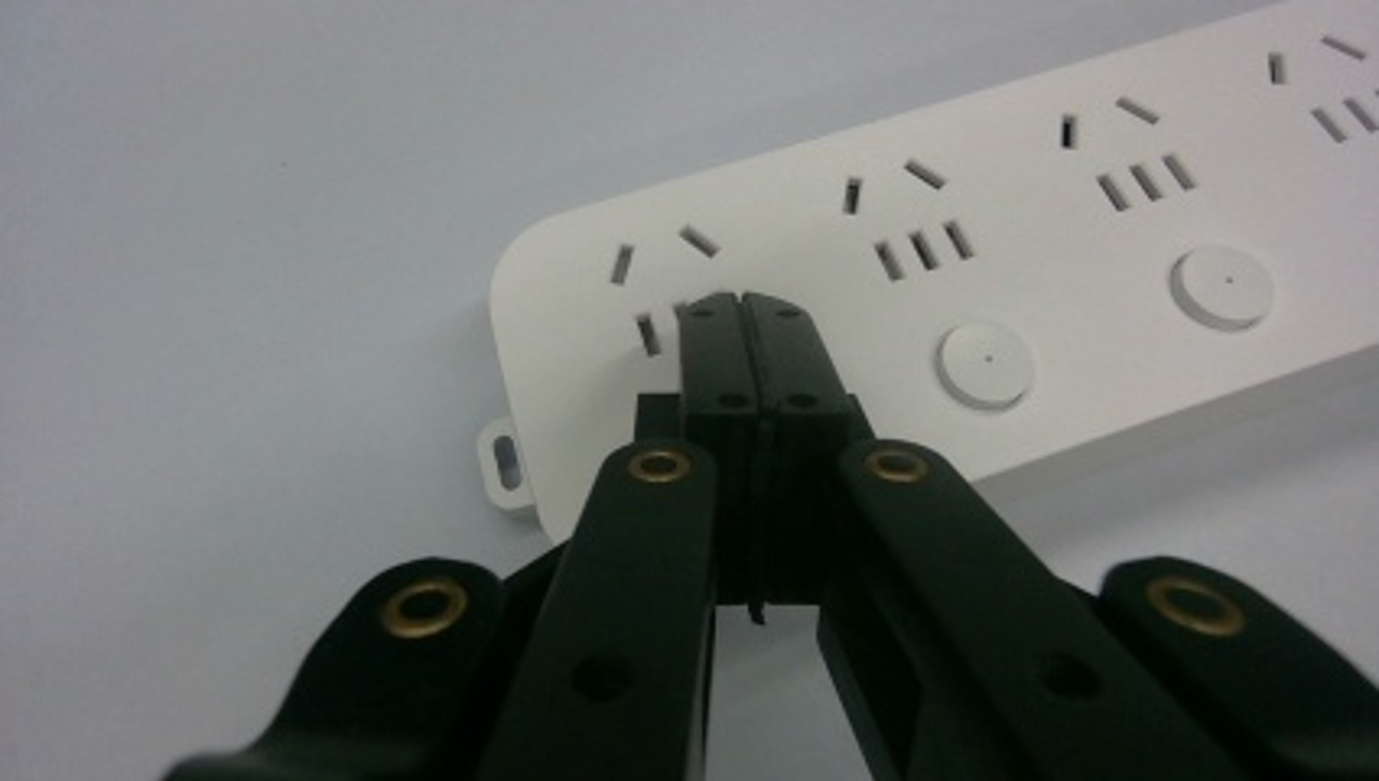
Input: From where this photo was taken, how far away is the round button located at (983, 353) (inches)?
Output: Roughly 4.4 inches from the viewpoint.
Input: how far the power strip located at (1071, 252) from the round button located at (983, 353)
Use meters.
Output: My estimate is 0.026 meters.
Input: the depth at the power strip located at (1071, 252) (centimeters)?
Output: It's roughly 11.9 centimeters from the lens.
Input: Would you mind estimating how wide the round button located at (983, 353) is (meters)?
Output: Looks like 0.015 meters.
